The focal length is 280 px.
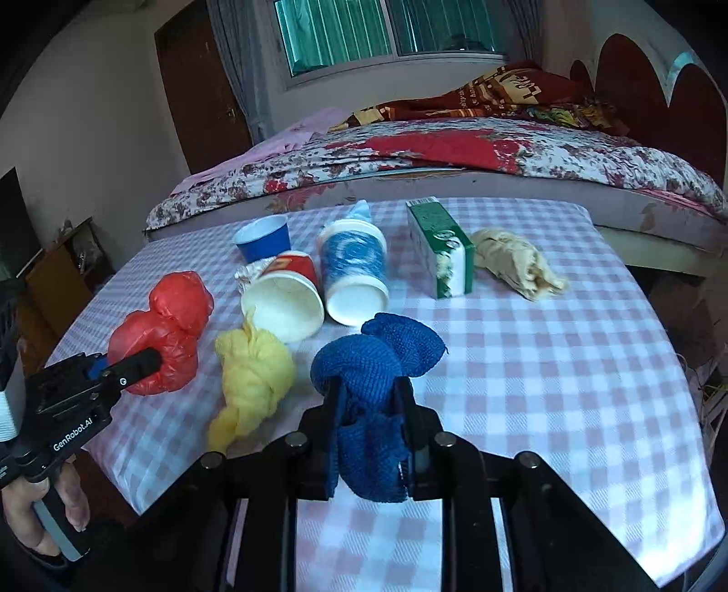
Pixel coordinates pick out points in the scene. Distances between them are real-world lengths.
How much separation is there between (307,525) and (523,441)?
0.142m

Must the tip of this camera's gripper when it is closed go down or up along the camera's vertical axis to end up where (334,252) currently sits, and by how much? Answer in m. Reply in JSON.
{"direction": "up", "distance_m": 0.088}

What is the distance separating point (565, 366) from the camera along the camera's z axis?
16.7 cm

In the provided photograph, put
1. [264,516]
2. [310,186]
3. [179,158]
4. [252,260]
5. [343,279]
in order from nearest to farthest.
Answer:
[264,516], [343,279], [252,260], [310,186], [179,158]

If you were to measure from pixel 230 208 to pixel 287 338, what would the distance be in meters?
0.527

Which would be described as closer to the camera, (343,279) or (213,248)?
(343,279)

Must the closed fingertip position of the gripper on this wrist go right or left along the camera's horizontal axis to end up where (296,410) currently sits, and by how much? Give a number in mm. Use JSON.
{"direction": "left", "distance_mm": 53}

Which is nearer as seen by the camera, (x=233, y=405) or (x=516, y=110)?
(x=233, y=405)

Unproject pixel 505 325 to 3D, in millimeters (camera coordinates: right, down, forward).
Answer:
(115, 9, 212)

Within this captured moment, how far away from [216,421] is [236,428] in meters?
0.016

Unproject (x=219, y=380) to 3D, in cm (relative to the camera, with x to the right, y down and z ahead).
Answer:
(-13.9, 6.3, 23.2)

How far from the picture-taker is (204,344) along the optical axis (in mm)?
274

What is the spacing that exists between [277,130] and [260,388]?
2.153 metres

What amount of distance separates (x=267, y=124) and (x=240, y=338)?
6.776 ft

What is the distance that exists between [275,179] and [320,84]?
1.561m

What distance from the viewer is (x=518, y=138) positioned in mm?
428

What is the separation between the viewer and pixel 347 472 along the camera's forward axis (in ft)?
0.279

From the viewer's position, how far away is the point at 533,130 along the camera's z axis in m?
0.558

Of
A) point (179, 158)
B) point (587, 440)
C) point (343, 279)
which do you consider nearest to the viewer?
point (587, 440)

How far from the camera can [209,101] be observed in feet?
4.867

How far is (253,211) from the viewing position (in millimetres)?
600

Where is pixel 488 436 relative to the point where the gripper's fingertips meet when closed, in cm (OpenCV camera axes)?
(7.5, 4.0, 2.1)

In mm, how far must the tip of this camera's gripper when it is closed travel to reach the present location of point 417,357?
28

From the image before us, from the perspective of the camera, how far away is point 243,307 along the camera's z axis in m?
0.226

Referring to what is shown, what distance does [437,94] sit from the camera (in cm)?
132.3

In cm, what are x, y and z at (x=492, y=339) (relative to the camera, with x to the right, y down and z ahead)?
(10.0, 2.0, 20.5)

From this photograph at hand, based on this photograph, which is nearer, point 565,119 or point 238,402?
point 238,402
